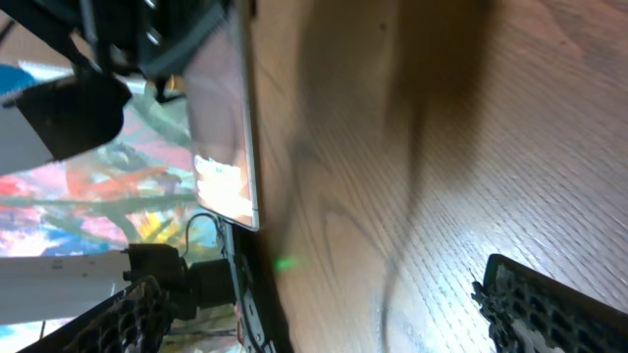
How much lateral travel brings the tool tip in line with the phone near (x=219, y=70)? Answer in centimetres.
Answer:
left: 5.0
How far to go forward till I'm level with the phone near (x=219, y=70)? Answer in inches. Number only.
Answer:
4.2
